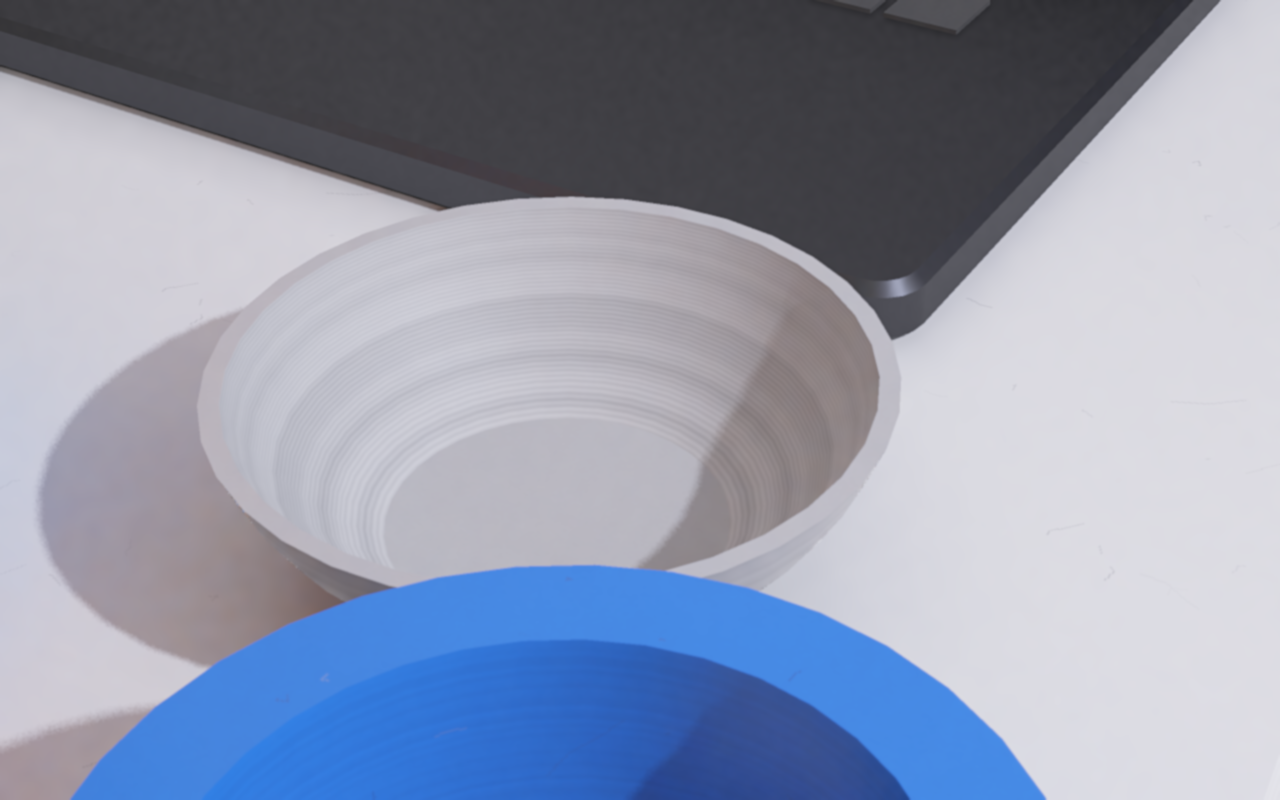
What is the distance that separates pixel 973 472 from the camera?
0.338 metres

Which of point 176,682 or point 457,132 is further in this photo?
point 457,132

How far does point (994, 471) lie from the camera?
338 mm

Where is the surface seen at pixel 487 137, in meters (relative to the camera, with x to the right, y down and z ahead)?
(-0.028, -0.048, 0.403)

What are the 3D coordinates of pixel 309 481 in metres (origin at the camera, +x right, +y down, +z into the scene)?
(-0.048, 0.012, 0.319)

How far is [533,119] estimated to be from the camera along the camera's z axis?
0.408 m

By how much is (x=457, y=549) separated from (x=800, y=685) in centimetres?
9.9

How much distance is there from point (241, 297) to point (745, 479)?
0.105 meters

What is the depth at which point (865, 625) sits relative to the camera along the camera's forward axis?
31.0 cm

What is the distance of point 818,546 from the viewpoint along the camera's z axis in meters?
0.324

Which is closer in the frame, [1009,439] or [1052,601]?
[1052,601]

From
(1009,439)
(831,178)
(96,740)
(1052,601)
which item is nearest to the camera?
(96,740)

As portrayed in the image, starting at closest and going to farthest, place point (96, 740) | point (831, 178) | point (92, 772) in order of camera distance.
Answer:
point (92, 772) < point (96, 740) < point (831, 178)

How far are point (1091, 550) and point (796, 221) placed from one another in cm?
8.5

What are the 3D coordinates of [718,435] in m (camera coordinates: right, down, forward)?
(0.012, 0.005, 0.336)

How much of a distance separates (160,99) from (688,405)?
14.8cm

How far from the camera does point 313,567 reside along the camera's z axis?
0.280 m

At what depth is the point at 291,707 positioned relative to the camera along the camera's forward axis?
22.8 centimetres

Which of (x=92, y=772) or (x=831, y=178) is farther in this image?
(x=831, y=178)

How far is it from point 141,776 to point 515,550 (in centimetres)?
10.4

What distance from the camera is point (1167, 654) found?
304mm

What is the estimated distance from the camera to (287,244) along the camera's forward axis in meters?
0.396
